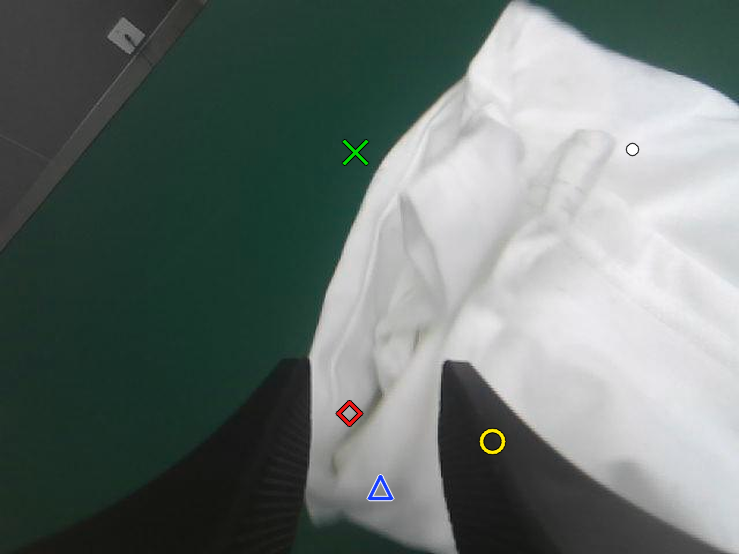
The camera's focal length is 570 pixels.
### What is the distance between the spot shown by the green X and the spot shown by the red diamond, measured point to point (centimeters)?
Roughly 15.3 cm.

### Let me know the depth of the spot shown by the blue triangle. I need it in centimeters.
Estimated at 25.3 cm.

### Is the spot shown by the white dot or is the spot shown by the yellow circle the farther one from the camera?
Probably the spot shown by the white dot.

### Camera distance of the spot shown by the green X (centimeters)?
It's 34.3 cm away.

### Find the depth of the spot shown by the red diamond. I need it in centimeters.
About 27.8 cm from the camera.

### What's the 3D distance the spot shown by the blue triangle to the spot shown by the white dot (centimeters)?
Around 18.7 cm.

